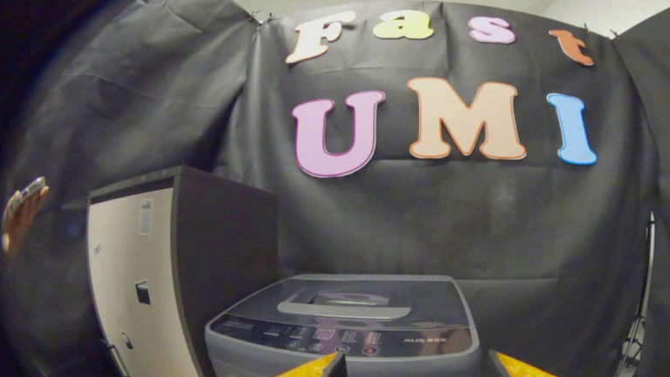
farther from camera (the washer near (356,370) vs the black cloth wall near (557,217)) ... the black cloth wall
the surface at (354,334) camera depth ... 12 in
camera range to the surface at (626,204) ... 22 in
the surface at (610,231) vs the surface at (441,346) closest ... the surface at (441,346)
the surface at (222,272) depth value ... 17 in
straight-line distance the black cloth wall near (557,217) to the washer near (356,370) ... 28 in
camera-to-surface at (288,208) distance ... 34 in
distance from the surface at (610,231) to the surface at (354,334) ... 33 in
